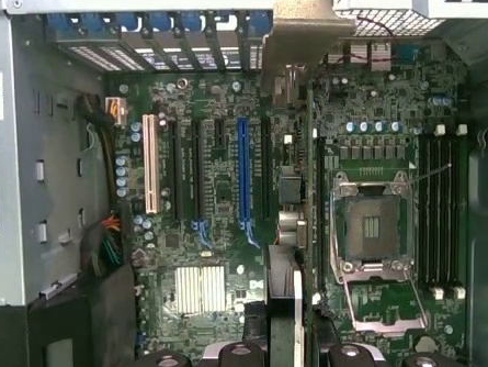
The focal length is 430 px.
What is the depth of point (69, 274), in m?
0.305
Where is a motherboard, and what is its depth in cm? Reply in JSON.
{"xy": [220, 165], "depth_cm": 39.0}
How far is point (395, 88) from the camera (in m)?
0.391
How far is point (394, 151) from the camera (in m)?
0.393
